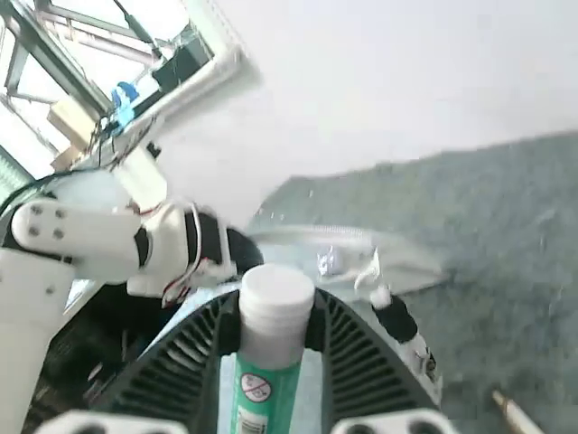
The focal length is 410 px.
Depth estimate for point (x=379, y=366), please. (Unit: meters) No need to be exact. 0.09 meters
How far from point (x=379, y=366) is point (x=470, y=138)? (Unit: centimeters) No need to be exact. 55 centimeters
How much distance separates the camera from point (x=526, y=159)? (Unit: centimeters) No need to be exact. 46 centimeters
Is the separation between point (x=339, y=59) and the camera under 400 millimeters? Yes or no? no
